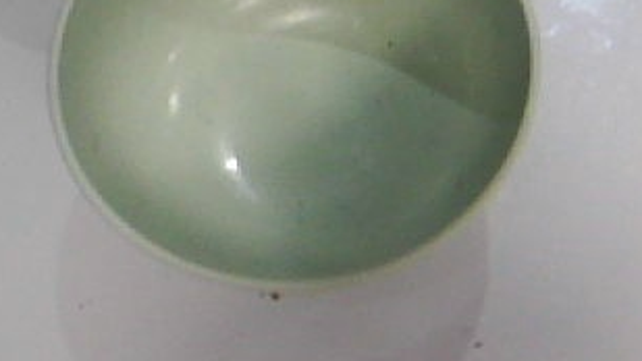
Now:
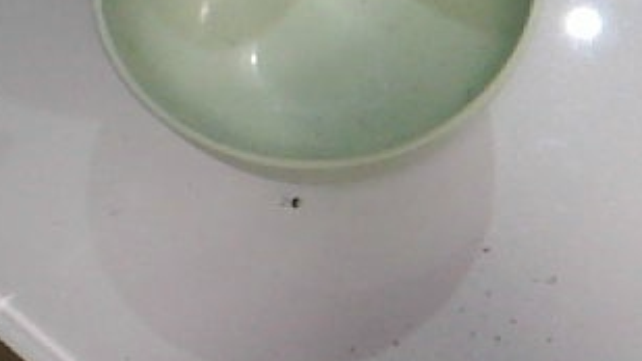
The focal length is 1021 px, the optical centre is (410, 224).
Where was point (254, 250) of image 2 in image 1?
[233, 345]
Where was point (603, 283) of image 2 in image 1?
out of view
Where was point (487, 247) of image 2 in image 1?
[479, 341]
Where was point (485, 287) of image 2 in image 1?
out of view
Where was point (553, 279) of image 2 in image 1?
out of view
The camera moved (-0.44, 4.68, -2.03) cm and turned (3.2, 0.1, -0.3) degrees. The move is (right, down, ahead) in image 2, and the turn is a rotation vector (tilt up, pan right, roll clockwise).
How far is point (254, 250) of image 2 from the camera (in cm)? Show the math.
In image 1: (233, 345)
Lens distortion: small
With the camera's turn undone = (233, 345) rotated by (-3.2, -0.1, 0.3) degrees = (229, 402)
Shift in y = 402 - 250 = 152 px
Pixels from centre = 402 - 224 = 178 px
Depth = (focal length * move down - pixels from centre * move ahead) / shift = (1021 * 4.68 - 178 * (-2.03)) / 152 = (4778.28 - (-361.34)) / 152 = 5139.62 / 152 = 33.8 cm
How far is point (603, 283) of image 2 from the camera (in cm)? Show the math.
In image 1: out of view, so can't triangulate
Depth by eye ~ 33.2 cm
